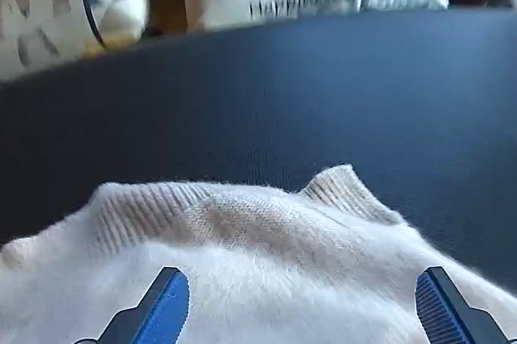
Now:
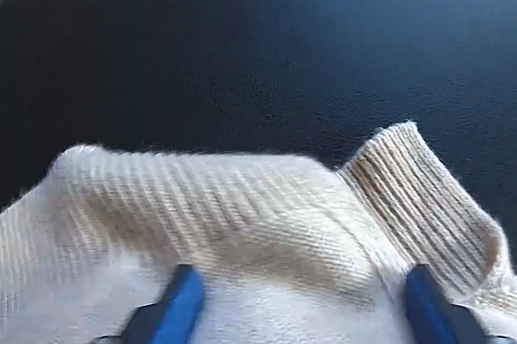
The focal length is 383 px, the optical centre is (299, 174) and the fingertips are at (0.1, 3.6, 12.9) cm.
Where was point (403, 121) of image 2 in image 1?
[342, 164]
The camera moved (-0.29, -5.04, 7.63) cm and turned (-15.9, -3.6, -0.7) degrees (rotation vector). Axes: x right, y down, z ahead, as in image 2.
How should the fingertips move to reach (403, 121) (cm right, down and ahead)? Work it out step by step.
Match in image 1: (342, 164)
Lens distortion: small
With the camera's turn undone = (342, 164) rotated by (15.9, 3.6, 0.7) degrees = (370, 54)
Disparity in y = 54 - 121 = -67 px
Pixels from centre = 54 - 174 = -120 px
Depth = (focal length × move down - pixels from centre × move ahead) / disparity = (383 × (-5.04) - (-120) × 7.63) / (-67) = (-1930.32 - (-915.6)) / (-67) = -1014.72 / (-67) = 15.1 cm
Right of the camera ≈ 4.3 cm
Down from the camera ≈ -2.2 cm
From the fingertips = (right, down, depth) - fingertips = (4.3, -2.2, 15.1) - (0.1, 3.6, 12.9) = (4.2, -5.8, 2.2) cm
Between the fingers? no
